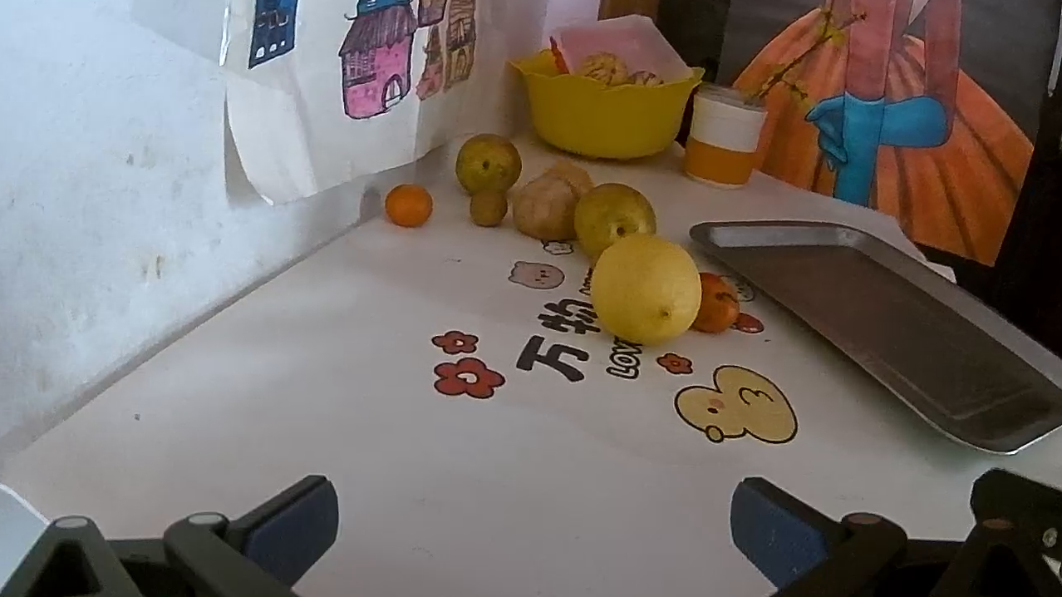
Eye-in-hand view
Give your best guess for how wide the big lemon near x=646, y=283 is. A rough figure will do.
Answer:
6cm
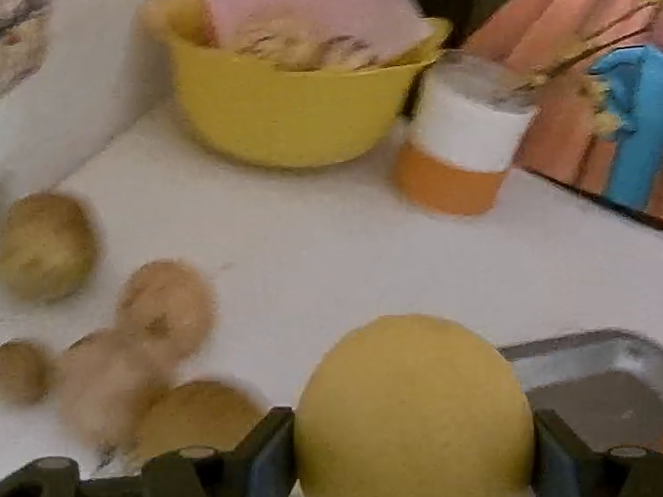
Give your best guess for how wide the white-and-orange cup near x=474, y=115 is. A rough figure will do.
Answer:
8cm
